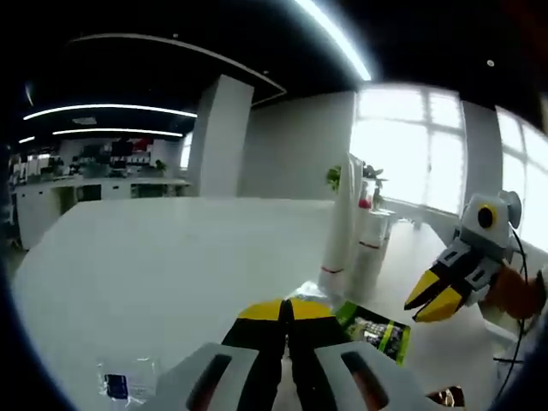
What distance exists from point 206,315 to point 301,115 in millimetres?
3121

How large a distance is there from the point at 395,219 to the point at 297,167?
1.97 m

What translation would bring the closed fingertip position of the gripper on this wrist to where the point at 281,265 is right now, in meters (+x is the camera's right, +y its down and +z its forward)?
(0.000, 0.032, 0.170)

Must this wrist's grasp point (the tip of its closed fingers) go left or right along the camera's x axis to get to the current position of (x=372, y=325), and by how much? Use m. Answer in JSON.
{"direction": "right", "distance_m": 0.102}

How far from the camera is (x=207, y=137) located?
230.7 centimetres

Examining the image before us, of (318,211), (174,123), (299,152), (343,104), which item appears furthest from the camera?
(174,123)

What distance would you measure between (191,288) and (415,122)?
2.79 metres

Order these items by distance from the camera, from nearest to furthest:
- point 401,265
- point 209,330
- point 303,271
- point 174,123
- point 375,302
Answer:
1. point 209,330
2. point 375,302
3. point 303,271
4. point 401,265
5. point 174,123

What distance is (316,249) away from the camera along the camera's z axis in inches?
15.24

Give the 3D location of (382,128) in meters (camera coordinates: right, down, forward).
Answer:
(1.383, -1.203, 2.035)

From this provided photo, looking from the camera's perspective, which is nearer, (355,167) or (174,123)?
(355,167)

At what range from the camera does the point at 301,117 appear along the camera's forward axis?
2700 mm

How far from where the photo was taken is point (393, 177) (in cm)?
203.5

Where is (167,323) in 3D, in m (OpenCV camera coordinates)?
(-0.109, 0.102, 0.123)

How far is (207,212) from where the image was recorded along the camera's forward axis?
1.881 feet

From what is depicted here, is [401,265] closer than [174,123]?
Yes

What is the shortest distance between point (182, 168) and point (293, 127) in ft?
10.93

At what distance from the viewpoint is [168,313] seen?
13.6cm

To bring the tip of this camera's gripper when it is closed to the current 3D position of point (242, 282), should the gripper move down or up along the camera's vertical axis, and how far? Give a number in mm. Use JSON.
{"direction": "down", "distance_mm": 38}

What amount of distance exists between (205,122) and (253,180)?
4.792ft

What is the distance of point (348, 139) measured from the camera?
2.29 m

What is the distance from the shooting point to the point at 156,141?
13.161 feet

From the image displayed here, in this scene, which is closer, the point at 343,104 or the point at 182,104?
the point at 343,104

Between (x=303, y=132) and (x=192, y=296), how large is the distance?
9.654ft

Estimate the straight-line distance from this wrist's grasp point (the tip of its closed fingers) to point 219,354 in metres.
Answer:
0.08

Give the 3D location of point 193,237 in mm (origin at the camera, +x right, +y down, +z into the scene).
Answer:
(-185, 46, 346)

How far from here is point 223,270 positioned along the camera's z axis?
0.25 meters
